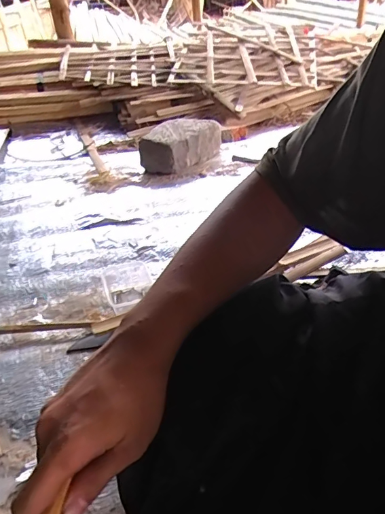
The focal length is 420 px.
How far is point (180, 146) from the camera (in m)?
1.153
